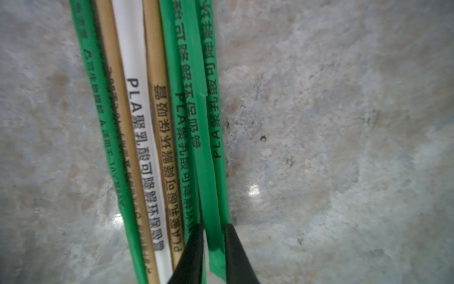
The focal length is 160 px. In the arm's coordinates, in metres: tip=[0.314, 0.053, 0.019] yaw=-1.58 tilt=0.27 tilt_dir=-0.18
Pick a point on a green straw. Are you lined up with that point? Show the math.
Green straw: at (98, 86)
Where the gripper would land: (221, 232)
Offset right in the picture ~ -0.058 m
Offset up in the picture ~ 0.077 m
Picture right, in the arm's axes = (cos(yaw), sin(yaw)) = (cos(-1.58), sin(-1.58)) = (-0.009, -1.000)
Picture up, in the arm's axes = (-sin(yaw), cos(yaw)) = (1.000, -0.009)
Move = offset right * picture right + offset up * picture up = -0.058 * (-0.009, -1.000) + 0.077 * (1.000, -0.009) = (0.078, 0.057) m
Target = tip + move = (0.314, 0.053) + (0.078, 0.057) = (0.392, 0.110) m
Length of the move = sqrt(0.078**2 + 0.057**2) = 0.097 m
Lined up (within 0.02 m)? 0.097 >= 0.02, so no
